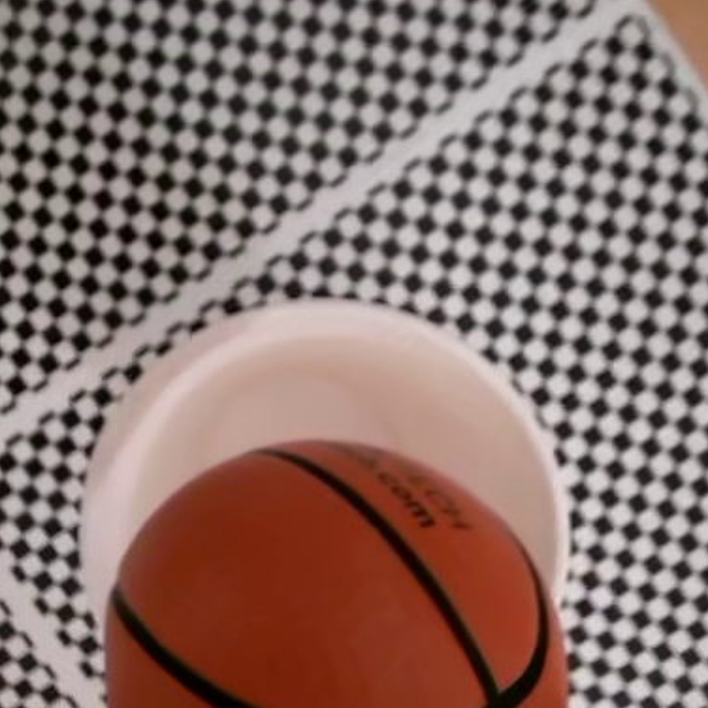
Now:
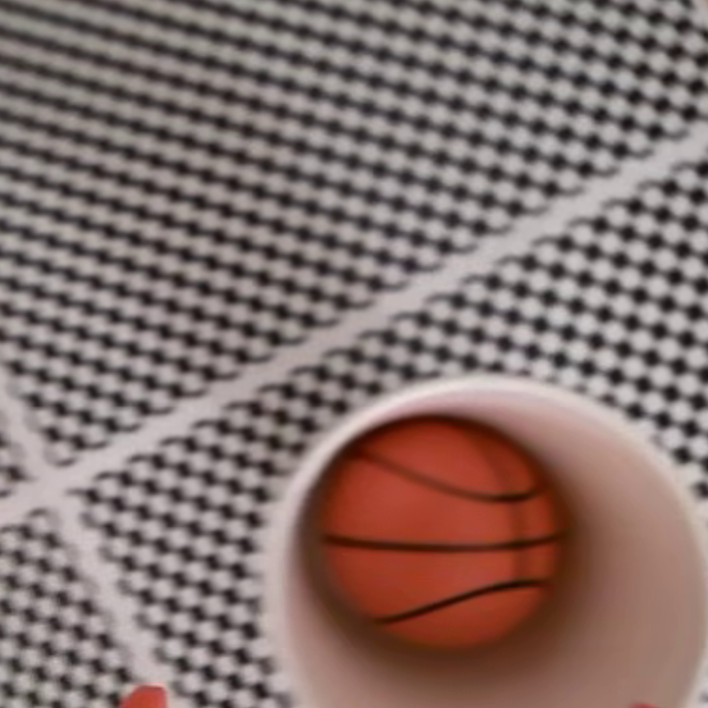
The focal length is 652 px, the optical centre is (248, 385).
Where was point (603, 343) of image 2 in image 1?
[482, 265]
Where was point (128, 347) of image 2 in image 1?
out of view
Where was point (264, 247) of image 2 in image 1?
[123, 200]
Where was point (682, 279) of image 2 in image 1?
[562, 187]
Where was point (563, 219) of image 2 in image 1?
[434, 138]
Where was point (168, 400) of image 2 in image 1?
[42, 374]
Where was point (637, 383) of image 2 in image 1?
[526, 304]
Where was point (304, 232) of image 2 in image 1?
[163, 180]
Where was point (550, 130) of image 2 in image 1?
[411, 43]
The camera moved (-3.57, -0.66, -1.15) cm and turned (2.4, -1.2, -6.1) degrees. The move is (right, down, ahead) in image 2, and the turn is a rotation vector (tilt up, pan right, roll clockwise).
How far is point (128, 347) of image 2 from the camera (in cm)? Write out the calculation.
In image 1: out of view, so can't triangulate
Estimated depth ≈ 23.2 cm
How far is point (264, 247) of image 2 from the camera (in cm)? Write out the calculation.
In image 1: (123, 200)
Lens distortion: small
Without the rotation = (123, 200) rotated by (-2.4, 1.2, 6.1) degrees = (157, 218)
Disparity in x = 157 − 264 = -107 px
Pixels from centre = 157 − 248 = -91 px
Depth = (focal length × move right − pixels from centre × move ahead) / disparity = (652 × (-3.57) − (-91) × (-1.15)) / (-107) = (-2327.64 − 104.65) / (-107) = -2432.29 / (-107) = 22.7 cm
